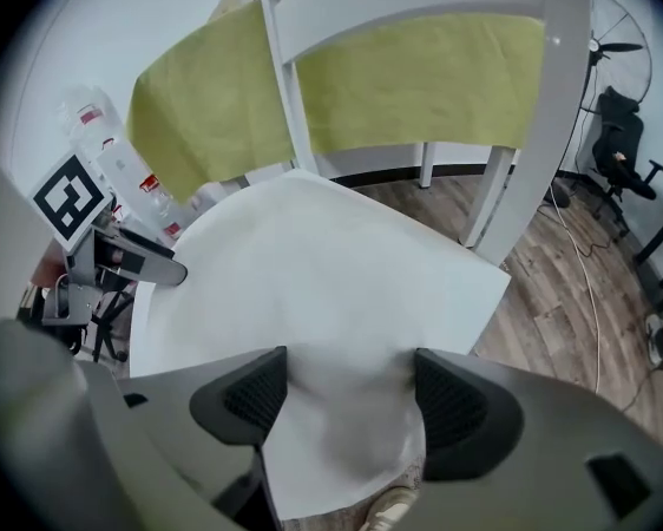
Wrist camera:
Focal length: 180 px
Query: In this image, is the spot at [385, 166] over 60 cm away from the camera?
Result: Yes.
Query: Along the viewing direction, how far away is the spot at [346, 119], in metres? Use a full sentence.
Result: In this image, the depth of the spot at [346, 119] is roughly 0.290 m.
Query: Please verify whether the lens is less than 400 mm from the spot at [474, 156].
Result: No.
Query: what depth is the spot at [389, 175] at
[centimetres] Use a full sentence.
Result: The camera sees the spot at [389, 175] at a depth of 102.7 cm.
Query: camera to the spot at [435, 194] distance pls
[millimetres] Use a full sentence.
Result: From the viewpoint of this photo, the spot at [435, 194] is 917 mm away.
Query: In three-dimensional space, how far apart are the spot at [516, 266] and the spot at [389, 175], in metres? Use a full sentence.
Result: distance from the spot at [516, 266] to the spot at [389, 175] is roughly 0.871 m
